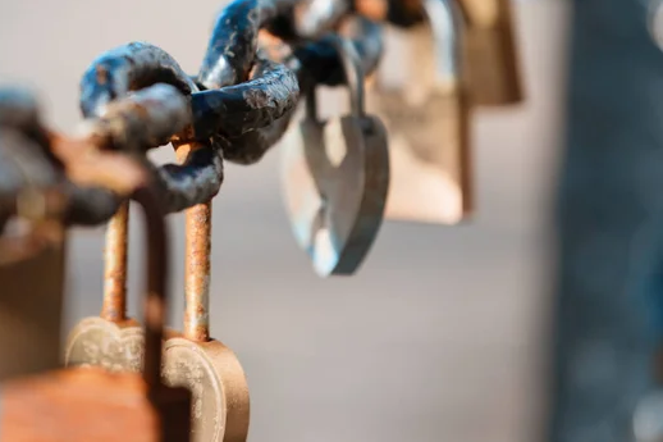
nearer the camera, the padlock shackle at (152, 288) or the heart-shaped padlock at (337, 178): The padlock shackle
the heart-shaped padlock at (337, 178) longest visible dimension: 2.3 inches
